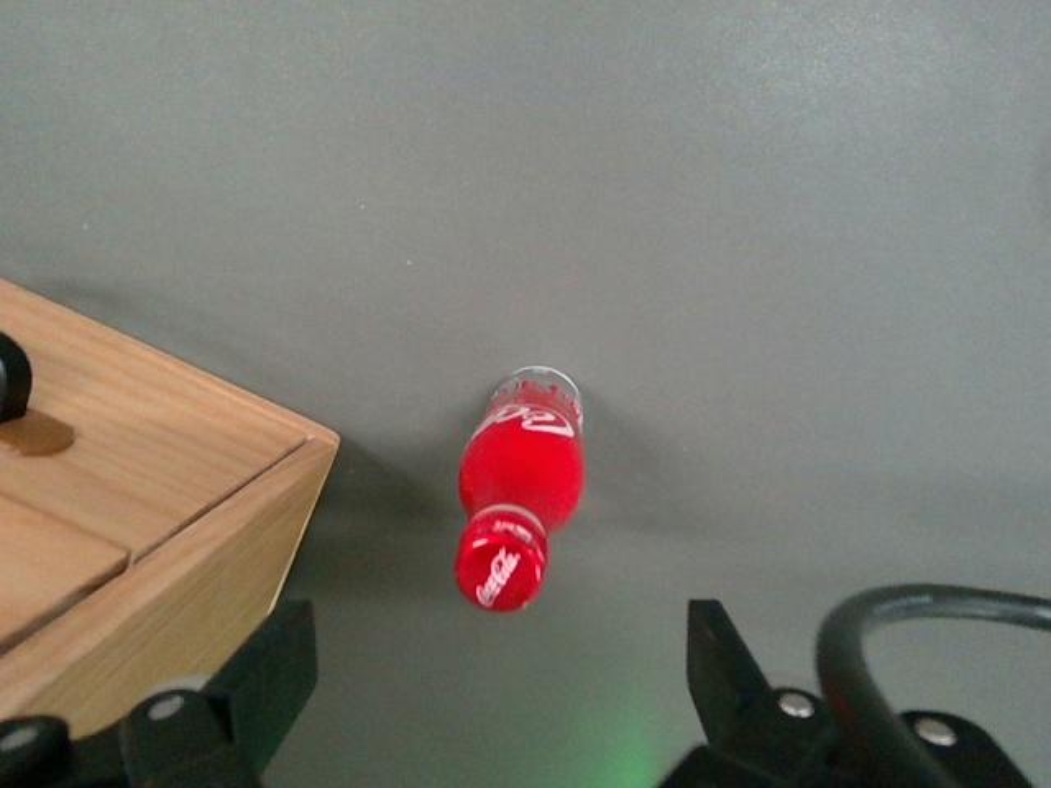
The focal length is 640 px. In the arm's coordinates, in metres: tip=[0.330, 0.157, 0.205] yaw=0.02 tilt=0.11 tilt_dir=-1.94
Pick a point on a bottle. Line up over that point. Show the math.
Bottle: pixel (523, 455)
Spot straight below the gripper: (505, 546)
Gap right in the picture ≈ 0.002 m
Gap up in the picture ≈ 0.009 m
Picture right, in the arm's axes = (cos(yaw), sin(yaw)) = (cos(0.02), sin(0.02)) = (1.000, 0.020)
Picture up, in the arm's axes = (-sin(yaw), cos(yaw)) = (-0.020, 1.000)
Move = gap right × picture right + gap up × picture up = 0.002 × (1.000, 0.020) + 0.009 × (-0.020, 1.000) = (0.002, 0.009) m
New position = tip + move = (0.330, 0.157) + (0.002, 0.009) = (0.332, 0.166) m
Length of the move = √(0.002² + 0.009²) = 0.009 m
Lined up before moving (within 0.02 m)? 0.009 < 0.02, so yes
